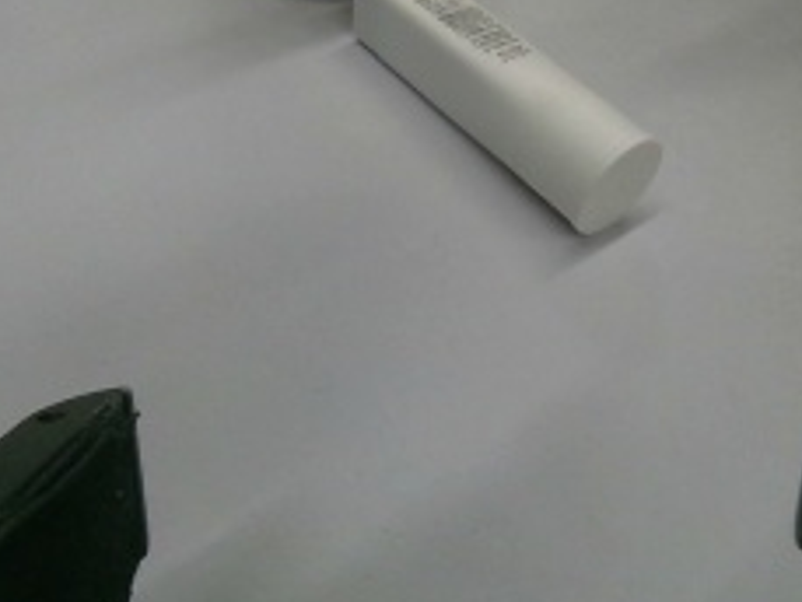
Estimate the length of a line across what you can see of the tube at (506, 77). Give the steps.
Physical span ≈ 2.4 cm
Edge pixels: (463, 128), (534, 46)
Span in the image = √((534 - 463)² + (128 - 46)²) = 108 px
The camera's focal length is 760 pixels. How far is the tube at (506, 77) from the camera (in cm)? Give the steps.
Depth = focal length × physical span / span in the image = 760 × 2.4 / 108 = 16.9 cm
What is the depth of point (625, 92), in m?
0.204
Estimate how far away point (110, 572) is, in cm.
8.1
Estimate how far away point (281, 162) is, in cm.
17.4
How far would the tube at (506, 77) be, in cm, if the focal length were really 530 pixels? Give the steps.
Depth = focal length × physical span / span in the image = 530 × 2.4 / 108 = 11.8 cm
